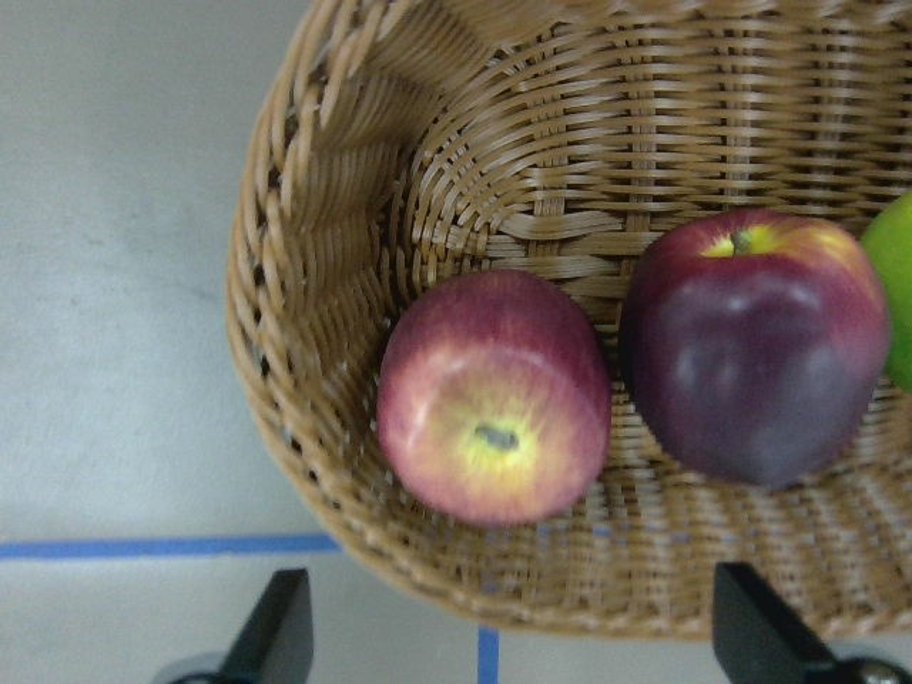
Do I correct left or right to get aligned with the green apple at (888, 235)? right
How far ahead of your fingertips is the green apple at (888, 235), counting only the way the gripper faces, in mm? Leave out the unit. 70
